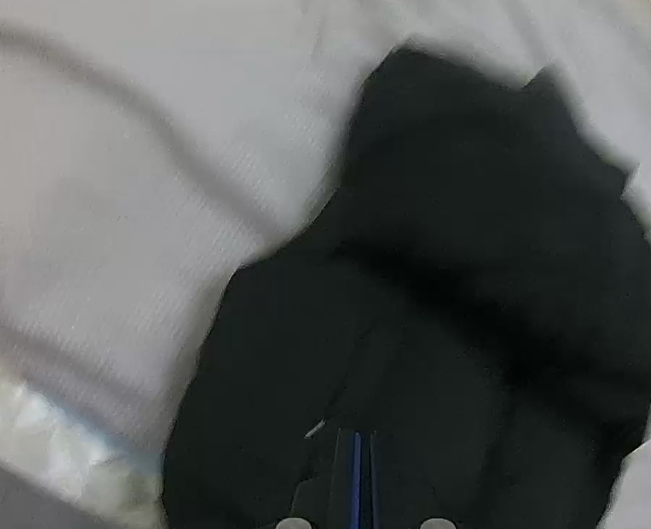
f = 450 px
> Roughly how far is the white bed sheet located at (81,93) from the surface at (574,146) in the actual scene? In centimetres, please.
42 centimetres
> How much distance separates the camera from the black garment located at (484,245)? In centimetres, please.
34 centimetres
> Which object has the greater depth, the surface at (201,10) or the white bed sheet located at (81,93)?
The surface at (201,10)
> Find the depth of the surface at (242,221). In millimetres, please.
356 millimetres
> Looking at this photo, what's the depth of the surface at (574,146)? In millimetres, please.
354 millimetres
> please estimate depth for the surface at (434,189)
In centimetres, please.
34 centimetres
